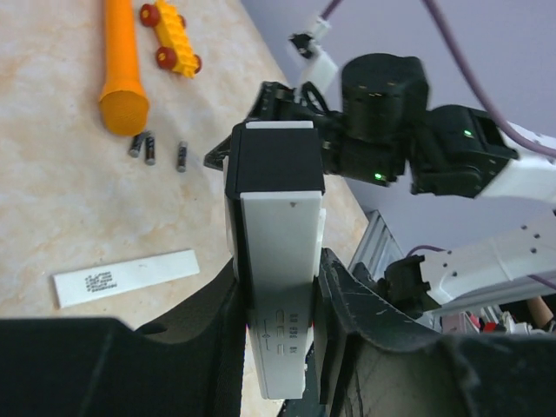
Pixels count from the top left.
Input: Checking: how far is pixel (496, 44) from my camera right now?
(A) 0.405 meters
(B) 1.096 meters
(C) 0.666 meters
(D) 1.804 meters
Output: C
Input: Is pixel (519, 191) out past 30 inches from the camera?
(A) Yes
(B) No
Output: B
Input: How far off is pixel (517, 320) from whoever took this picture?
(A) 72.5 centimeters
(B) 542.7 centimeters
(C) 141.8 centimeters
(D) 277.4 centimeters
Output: C
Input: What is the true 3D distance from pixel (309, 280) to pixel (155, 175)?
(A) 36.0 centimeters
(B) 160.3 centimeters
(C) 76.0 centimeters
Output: A
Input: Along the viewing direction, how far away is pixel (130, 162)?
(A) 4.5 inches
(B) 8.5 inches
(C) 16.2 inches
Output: C
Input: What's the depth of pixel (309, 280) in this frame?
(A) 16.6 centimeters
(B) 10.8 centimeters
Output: B
